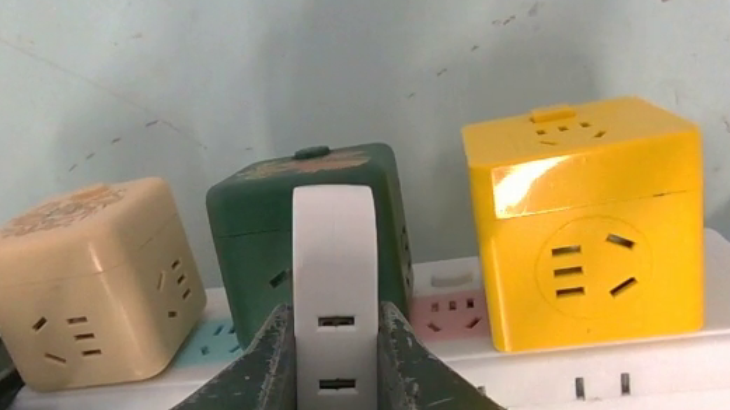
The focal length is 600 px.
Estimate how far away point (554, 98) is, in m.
0.238
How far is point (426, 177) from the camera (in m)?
0.253
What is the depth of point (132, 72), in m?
0.266
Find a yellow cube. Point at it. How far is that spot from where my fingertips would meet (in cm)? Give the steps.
Where the fingertips would meet: pixel (339, 316), depth ~ 14.9 cm
Yellow cube: pixel (586, 171), depth ~ 15.3 cm
Ahead = object depth - fingertip depth = 15.3 - 14.9 = 0.4 cm
Right of the fingertips ~ 6.3 cm
Down from the fingertips ~ -3.6 cm
Straight-line distance = sqrt(ahead**2 + right**2 + down**2) = sqrt(0.4**2 + 6.3**2 + (-3.6)**2) = 7.3 cm
